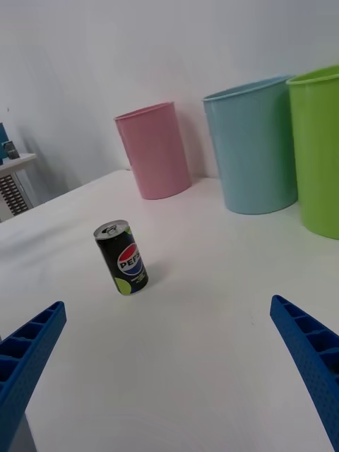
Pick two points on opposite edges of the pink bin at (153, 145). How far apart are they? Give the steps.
True span: about 14.3 cm
Edge pixels: (129, 160), (182, 145)
Span in the image = sqrt((182 - 129)^2 + (160 - 145)^2) = 55 px
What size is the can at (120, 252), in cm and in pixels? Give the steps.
True span: about 11.2 cm
Edge pixels: (108, 222), (136, 291)
Span in the image = sqrt((136 - 108)^2 + (291 - 222)^2) = 74 px
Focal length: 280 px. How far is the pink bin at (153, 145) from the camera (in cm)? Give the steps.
Depth = focal length * true span / span in the image = 280 * 14.3 / 55 = 72.8 cm
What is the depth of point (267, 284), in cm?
36.3
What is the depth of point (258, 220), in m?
0.514
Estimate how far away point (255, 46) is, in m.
0.532
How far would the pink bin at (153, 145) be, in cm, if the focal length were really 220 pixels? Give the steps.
Depth = focal length * true span / span in the image = 220 * 14.3 / 55 = 57.2 cm
